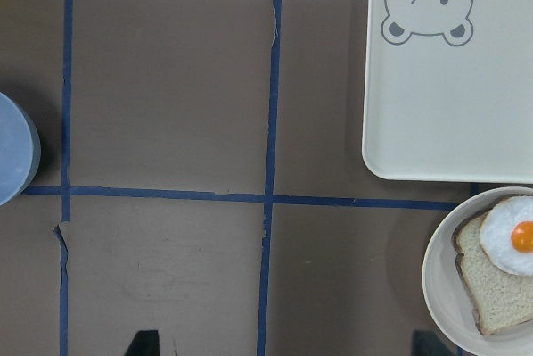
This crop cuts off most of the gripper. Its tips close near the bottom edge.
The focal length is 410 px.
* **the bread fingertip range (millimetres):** 421
